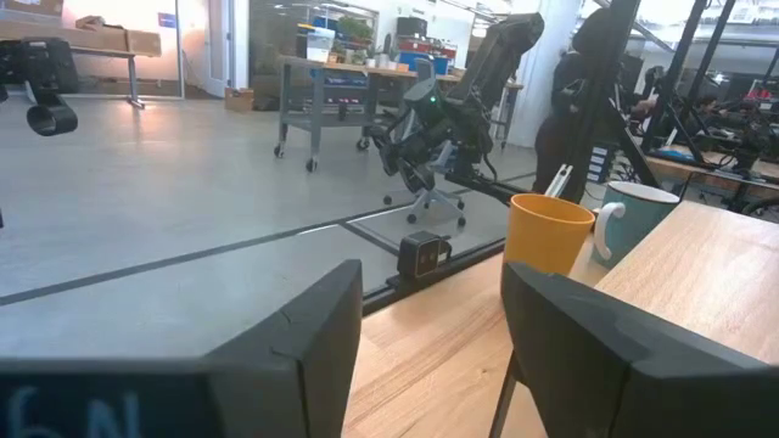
Compared with the jaws, is the orange mug at (x=550, y=224) on the left or the right?
Answer: right
Does the TCP fall short of the orange mug at (x=550, y=224) after 46cm along its heading? (Y/N)
Answer: N
